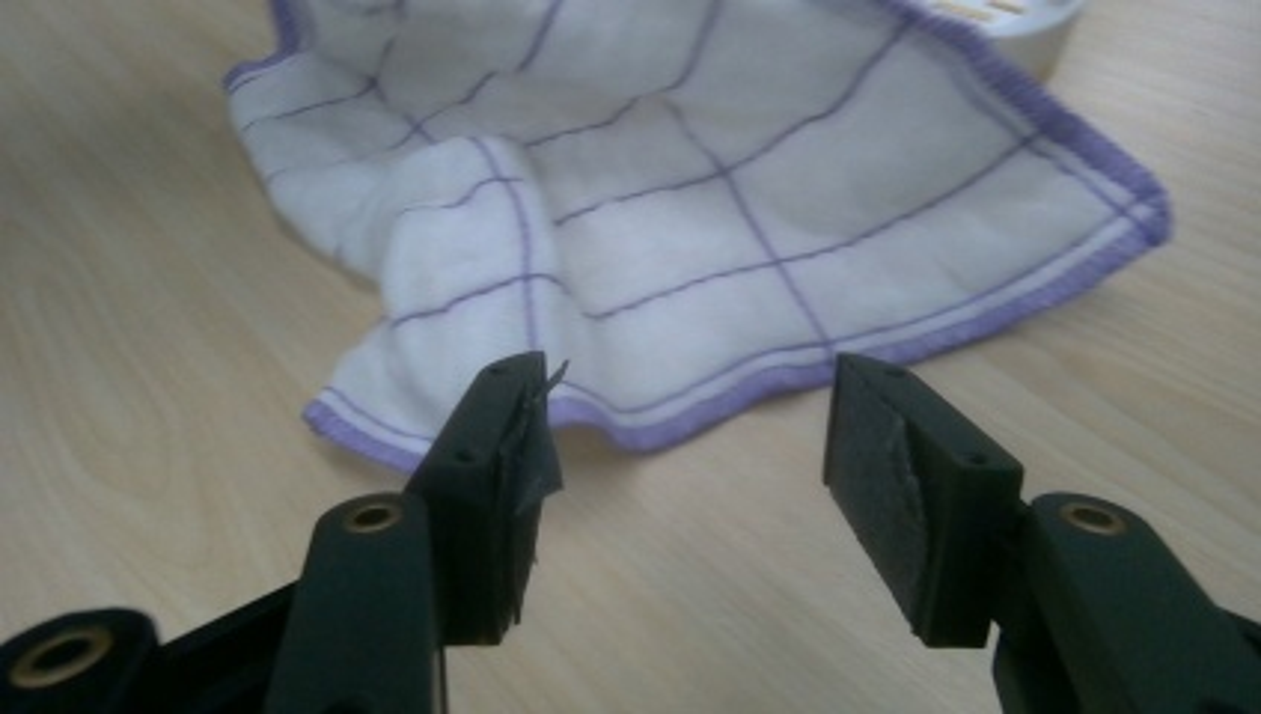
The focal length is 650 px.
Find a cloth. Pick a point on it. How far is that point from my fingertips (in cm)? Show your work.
Where the fingertips would meet: at (680, 394), depth ~ 11.2 cm
Cloth: at (694, 194), depth ~ 21.7 cm
Forward = object depth - fingertip depth = 21.7 - 11.2 = 10.5 cm
Right of the fingertips ~ 1.3 cm
Down from the fingertips ~ -6.1 cm
Straight-line distance = sqrt(forward**2 + right**2 + down**2) = sqrt(10.5**2 + 1.3**2 + (-6.1)**2) = 12.2 cm
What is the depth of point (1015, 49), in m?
0.20
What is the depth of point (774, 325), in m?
0.18
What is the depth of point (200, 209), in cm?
24.7
